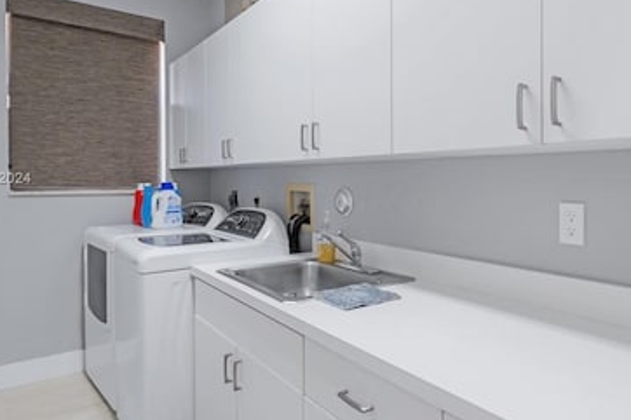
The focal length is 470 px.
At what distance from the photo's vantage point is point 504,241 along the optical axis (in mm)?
1420

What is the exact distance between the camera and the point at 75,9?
3021 mm

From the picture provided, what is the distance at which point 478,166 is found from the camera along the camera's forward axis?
150 cm

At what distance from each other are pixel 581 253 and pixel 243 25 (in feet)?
5.87

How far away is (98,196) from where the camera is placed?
3.22 metres

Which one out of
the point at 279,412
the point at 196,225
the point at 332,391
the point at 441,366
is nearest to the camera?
the point at 441,366

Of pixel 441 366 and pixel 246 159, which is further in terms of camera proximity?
pixel 246 159

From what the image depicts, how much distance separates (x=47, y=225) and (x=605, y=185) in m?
3.08

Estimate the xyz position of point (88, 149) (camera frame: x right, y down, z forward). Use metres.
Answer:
(-1.44, -0.41, 3.18)

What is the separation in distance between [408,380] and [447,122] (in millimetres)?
653

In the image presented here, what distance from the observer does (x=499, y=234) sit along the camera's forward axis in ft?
4.71

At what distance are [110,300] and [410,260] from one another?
1.52m

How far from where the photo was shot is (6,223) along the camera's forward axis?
2988 mm

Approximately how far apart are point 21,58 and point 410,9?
2648 millimetres

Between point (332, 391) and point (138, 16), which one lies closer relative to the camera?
point (332, 391)

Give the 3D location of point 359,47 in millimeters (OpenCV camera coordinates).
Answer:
(152, -533, 1489)

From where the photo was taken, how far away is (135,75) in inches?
130

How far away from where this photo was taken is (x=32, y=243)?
10.0 feet

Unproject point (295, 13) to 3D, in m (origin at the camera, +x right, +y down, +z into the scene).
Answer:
(-0.07, -0.78, 1.82)

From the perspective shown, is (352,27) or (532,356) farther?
(352,27)

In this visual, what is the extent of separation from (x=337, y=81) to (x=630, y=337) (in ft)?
3.75

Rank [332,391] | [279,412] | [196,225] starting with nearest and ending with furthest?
[332,391]
[279,412]
[196,225]

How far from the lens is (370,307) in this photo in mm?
1381
